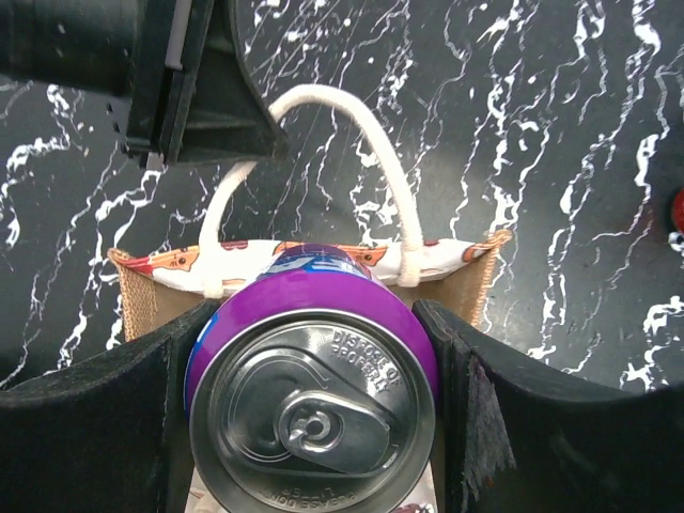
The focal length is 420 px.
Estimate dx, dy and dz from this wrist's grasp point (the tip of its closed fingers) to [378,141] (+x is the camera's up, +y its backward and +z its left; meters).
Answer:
(0.075, -0.057, -0.026)

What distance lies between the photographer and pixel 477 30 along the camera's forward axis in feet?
1.34

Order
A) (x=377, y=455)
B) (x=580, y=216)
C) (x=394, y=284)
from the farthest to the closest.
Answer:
(x=580, y=216)
(x=394, y=284)
(x=377, y=455)

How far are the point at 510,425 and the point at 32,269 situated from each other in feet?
1.46

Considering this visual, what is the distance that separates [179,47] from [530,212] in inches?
12.42

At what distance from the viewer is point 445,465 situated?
4.58 inches

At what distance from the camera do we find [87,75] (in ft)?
0.55

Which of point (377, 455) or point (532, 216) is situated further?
point (532, 216)

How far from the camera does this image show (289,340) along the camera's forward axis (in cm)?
9.7

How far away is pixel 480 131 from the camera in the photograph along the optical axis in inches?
15.35

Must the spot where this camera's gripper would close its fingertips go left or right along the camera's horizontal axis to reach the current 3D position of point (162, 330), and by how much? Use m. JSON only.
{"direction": "left", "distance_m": 0.039}

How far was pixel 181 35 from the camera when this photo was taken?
0.17 metres

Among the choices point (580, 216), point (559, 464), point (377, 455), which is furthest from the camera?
point (580, 216)

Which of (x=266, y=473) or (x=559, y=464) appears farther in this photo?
(x=266, y=473)

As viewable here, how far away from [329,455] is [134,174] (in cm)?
37.9

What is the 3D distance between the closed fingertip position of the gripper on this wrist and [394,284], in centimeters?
10.1

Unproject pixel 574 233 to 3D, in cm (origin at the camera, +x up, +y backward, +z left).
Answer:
(2.4, -37.1, -20.6)

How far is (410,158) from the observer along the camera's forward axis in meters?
0.39

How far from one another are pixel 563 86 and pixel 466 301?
290 mm

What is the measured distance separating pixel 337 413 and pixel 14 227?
1.420 ft

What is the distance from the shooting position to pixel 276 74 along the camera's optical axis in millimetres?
408

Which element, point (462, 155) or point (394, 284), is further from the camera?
point (462, 155)

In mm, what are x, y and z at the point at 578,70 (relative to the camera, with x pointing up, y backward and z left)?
(182, -397, -225)

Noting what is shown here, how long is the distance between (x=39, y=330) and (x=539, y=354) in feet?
1.45

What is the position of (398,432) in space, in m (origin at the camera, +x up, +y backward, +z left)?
(-0.041, -0.100, -0.013)

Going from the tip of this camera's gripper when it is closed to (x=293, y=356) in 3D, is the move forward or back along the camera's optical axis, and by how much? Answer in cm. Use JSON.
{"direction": "back", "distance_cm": 5.2}

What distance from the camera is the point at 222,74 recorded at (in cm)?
20.4
